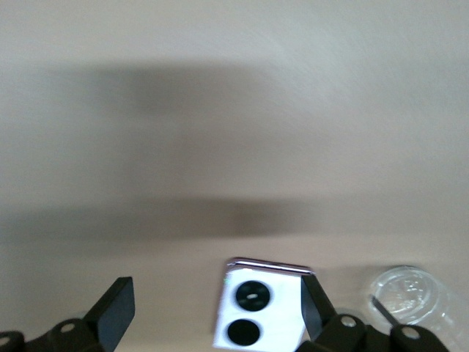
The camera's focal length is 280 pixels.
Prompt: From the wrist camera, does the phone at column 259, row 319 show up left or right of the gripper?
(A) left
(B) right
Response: B

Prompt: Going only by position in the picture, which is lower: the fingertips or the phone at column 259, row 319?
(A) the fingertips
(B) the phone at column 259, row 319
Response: B

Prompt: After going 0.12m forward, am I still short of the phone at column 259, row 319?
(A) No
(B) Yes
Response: A

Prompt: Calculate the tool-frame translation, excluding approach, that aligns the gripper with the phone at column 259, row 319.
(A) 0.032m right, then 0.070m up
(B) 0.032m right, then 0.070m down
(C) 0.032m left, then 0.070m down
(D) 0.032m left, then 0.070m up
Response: B

